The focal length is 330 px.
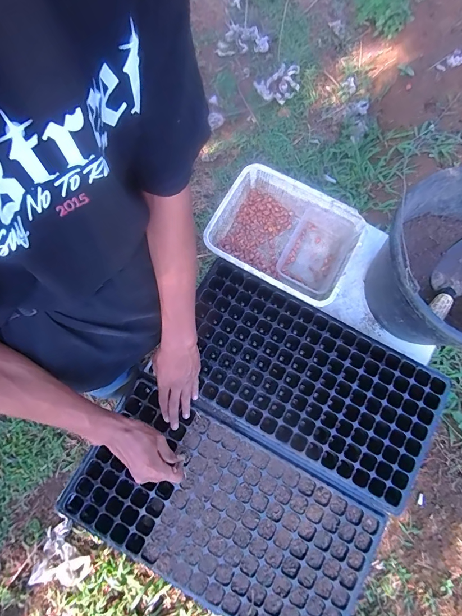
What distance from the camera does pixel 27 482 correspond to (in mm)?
1184

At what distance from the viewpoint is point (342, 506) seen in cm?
56.8

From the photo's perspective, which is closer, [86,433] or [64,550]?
[86,433]

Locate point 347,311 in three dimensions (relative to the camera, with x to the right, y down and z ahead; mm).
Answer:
(248, 8, 695)

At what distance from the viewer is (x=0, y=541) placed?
1.128 m

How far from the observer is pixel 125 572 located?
1.129 metres

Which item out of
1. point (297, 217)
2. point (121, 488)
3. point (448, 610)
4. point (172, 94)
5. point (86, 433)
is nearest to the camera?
point (172, 94)

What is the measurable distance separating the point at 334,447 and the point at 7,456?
46.38 inches

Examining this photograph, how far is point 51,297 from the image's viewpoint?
373 millimetres

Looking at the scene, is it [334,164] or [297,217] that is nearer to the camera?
[297,217]

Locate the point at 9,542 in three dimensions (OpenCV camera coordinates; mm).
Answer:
(-751, 796, 1133)

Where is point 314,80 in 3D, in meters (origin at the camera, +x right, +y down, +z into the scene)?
(0.412, -1.122, 1.629)

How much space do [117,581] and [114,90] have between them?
142.0 centimetres

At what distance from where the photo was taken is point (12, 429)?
1196mm

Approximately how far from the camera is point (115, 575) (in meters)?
1.122

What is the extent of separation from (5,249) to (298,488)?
568 mm

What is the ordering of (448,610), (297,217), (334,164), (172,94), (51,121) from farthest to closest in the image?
1. (334,164)
2. (448,610)
3. (297,217)
4. (172,94)
5. (51,121)

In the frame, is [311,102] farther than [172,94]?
Yes

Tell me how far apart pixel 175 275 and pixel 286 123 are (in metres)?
1.446

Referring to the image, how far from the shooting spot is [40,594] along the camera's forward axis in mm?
1090

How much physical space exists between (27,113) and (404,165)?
5.232ft

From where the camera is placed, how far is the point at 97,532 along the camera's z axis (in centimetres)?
56.3

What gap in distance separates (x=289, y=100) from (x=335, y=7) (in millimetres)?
663
